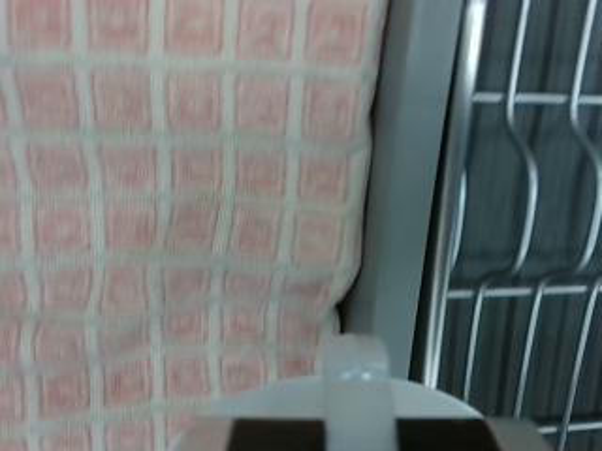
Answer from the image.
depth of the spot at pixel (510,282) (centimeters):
30.4
